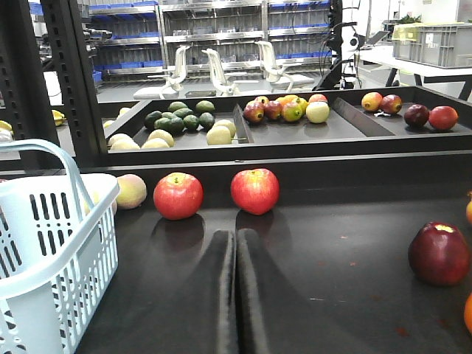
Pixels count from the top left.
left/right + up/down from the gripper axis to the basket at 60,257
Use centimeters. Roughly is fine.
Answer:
Left 17 centimeters; down 15 centimeters.
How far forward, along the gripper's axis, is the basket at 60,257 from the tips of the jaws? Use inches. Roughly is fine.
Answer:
Around 8 inches.
